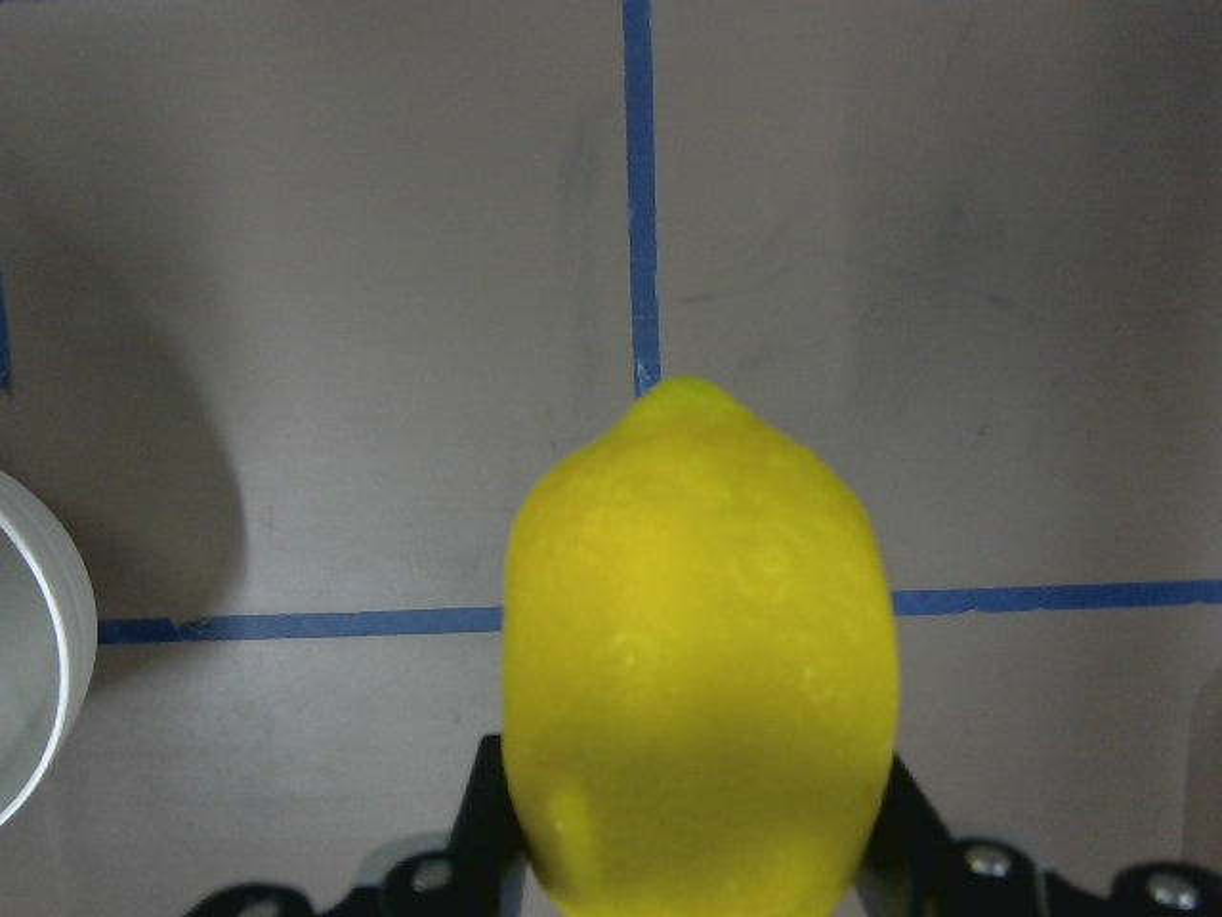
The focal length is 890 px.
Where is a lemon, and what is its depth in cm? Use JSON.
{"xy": [705, 661], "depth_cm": 11.8}
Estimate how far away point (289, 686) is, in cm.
35.2
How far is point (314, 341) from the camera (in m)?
0.330
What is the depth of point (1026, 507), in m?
0.339
